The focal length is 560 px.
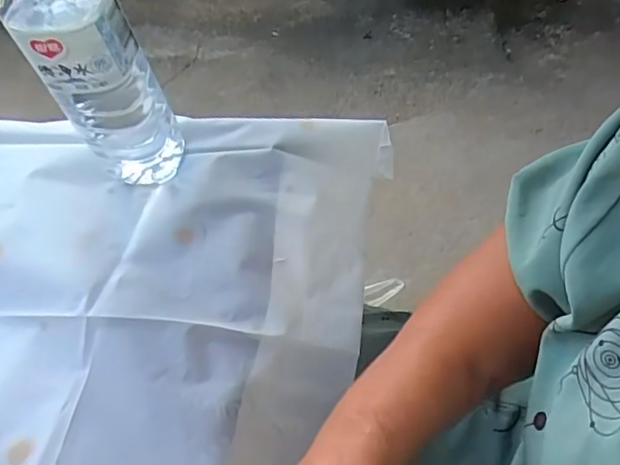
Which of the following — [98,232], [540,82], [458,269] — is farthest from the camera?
[540,82]

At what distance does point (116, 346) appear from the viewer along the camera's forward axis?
0.378 meters

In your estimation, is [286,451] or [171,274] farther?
[171,274]

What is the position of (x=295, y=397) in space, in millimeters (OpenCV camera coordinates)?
(-7, 104, 360)

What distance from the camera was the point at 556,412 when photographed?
249 mm

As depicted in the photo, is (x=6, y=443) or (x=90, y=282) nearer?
(x=6, y=443)

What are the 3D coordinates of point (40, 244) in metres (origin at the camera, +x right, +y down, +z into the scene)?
(-0.194, 0.008, 0.434)

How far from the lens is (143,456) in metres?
0.335

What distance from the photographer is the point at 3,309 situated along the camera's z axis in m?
0.417

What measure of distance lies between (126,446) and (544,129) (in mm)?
1068

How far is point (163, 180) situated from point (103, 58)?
0.399 ft

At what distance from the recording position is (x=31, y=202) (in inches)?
17.91

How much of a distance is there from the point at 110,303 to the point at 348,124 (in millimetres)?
235

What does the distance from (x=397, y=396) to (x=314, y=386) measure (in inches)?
4.15

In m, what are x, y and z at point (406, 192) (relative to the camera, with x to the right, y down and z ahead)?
(0.192, -0.079, 1.080)

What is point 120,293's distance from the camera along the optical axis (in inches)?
15.81

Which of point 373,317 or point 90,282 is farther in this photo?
point 373,317

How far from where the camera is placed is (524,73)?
1.262m

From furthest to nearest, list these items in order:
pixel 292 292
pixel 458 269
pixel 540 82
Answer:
pixel 540 82, pixel 292 292, pixel 458 269

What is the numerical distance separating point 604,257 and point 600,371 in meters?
0.050

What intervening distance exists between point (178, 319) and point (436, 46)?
119.0 centimetres

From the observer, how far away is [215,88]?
1445mm

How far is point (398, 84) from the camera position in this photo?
1336 millimetres
